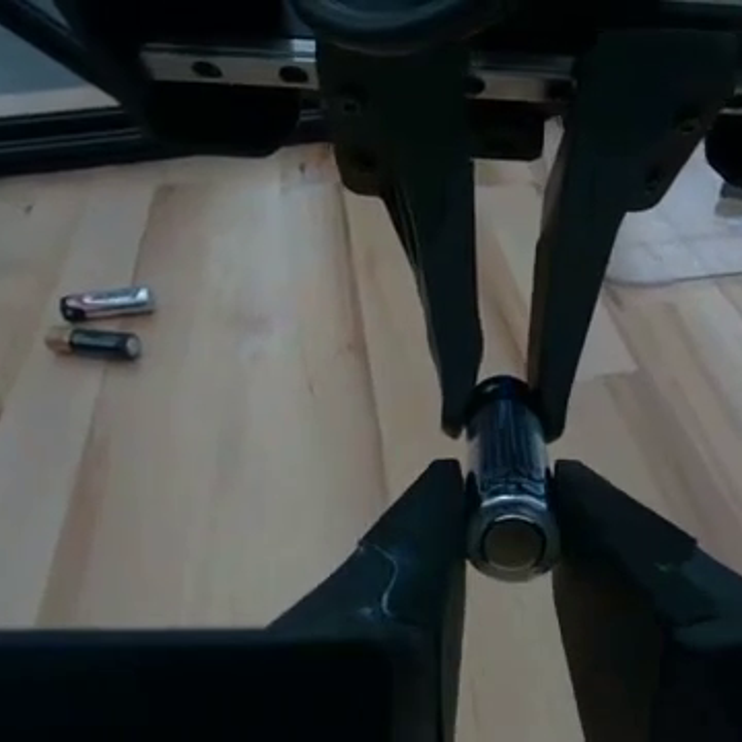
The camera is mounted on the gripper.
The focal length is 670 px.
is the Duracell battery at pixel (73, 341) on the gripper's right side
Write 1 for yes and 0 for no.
0

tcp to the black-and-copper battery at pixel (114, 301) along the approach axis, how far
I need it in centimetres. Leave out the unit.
27.4

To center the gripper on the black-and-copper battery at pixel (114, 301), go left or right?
left

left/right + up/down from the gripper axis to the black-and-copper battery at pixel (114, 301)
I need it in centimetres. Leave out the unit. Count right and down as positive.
-19.3, 3.9

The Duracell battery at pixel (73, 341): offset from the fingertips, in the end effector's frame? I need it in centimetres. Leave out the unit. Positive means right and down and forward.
-20.5, 5.3, 24.6

